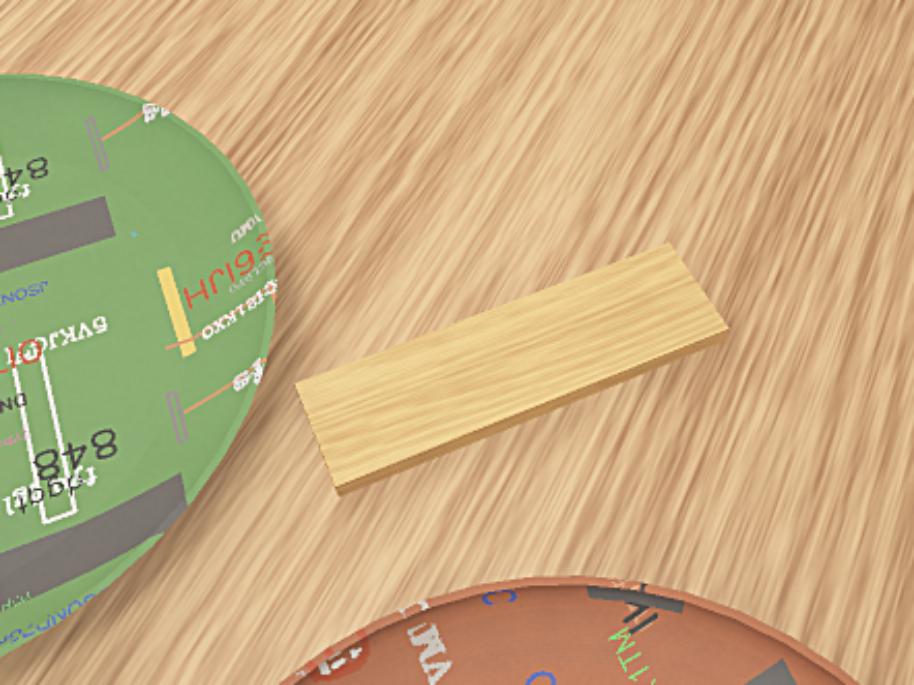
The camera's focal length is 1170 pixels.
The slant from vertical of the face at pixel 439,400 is 90°.
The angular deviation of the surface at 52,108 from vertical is 63°.
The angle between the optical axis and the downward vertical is 35°.
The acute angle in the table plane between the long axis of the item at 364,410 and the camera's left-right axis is 23°.
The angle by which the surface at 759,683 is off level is 20°.
